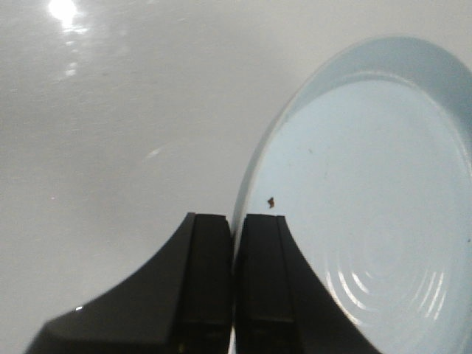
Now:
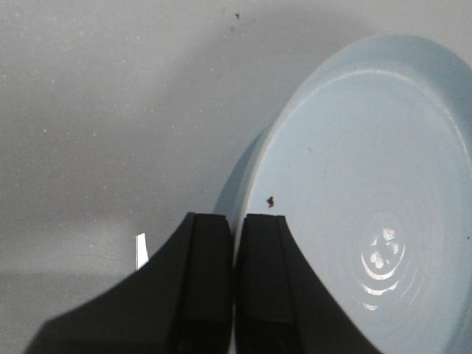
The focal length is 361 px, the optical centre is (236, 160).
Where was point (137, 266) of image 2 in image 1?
hidden
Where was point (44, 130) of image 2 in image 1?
hidden
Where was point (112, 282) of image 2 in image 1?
hidden
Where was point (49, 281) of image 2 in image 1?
hidden
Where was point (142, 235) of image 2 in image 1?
hidden
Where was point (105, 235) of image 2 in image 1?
hidden
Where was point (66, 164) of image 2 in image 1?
hidden
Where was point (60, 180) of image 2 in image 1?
hidden
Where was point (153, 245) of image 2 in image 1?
hidden
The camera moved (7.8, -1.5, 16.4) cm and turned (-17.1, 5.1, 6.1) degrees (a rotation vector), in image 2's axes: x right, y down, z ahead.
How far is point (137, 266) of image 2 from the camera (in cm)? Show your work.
In image 1: hidden, so can't triangulate
Depth by eye ~ 14.4 cm
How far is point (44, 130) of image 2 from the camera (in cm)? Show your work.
In image 1: hidden, so can't triangulate
Depth by eye ~ 12.3 cm
